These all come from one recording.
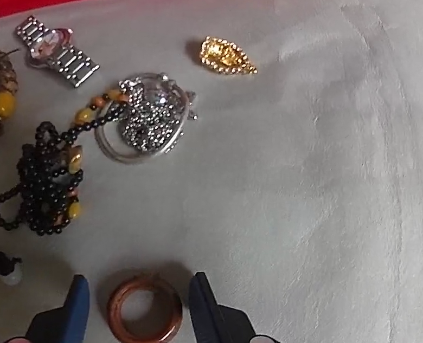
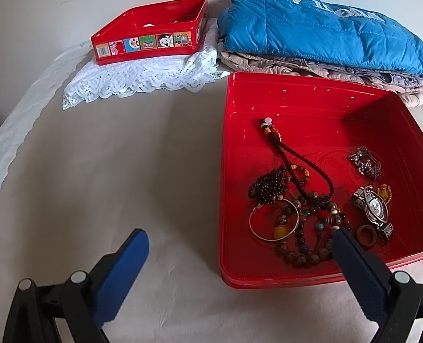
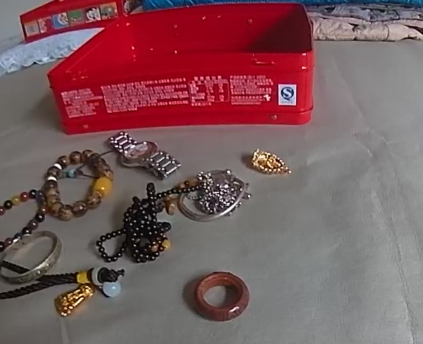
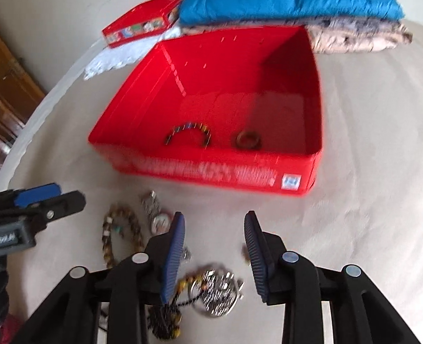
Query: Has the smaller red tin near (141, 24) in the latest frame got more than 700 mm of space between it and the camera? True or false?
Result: false
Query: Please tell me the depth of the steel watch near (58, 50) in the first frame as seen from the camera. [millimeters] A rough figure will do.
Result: 172 mm
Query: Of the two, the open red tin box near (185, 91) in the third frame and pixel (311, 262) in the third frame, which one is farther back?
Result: the open red tin box near (185, 91) in the third frame
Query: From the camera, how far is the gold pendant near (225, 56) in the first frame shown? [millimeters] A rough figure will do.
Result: 164 mm
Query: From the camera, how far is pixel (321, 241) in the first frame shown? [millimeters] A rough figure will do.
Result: 129 mm
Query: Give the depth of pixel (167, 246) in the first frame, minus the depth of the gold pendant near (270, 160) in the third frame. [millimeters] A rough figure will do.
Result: -165 mm
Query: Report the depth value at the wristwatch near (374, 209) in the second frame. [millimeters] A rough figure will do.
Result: 191 mm
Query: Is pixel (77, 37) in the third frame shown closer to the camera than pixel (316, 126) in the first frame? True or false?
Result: false
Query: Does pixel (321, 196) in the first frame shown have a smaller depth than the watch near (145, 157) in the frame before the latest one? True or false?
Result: true
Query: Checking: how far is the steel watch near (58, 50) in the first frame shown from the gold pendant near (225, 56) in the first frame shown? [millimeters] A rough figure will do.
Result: 96 mm
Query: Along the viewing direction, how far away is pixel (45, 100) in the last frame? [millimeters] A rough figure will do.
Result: 570 mm
